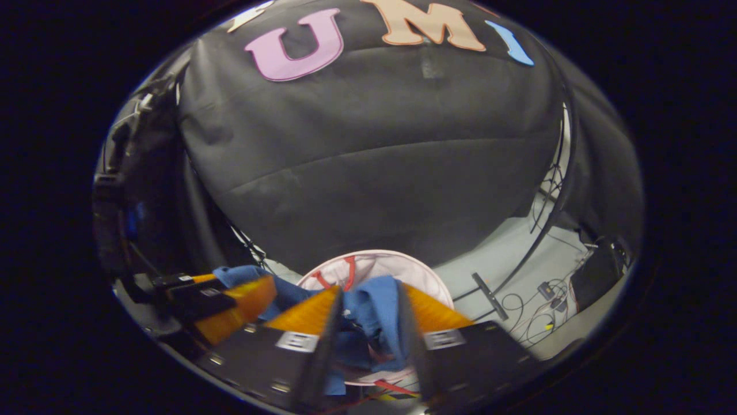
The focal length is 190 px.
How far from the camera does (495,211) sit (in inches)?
26.77

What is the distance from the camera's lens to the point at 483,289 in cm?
84.3

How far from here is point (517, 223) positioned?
1042mm

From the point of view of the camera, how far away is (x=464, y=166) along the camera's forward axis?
1.696ft

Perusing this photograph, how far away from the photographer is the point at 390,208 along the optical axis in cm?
60.6

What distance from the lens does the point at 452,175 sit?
1.764ft

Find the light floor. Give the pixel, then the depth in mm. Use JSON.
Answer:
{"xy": [496, 259], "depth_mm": 948}

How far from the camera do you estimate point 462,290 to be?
89.0 cm

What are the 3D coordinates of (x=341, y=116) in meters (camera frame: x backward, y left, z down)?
(-0.419, 0.073, -0.282)

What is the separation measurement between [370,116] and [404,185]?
254 mm

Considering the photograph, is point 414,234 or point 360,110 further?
point 414,234

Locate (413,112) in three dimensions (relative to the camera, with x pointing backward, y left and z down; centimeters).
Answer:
(-41.2, -11.4, -29.7)

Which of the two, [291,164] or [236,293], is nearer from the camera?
[236,293]

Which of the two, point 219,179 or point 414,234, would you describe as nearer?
point 219,179

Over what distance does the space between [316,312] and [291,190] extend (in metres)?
0.508

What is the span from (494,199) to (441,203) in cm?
26.3

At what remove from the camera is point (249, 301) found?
3.73 inches

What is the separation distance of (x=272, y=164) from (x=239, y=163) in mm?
114
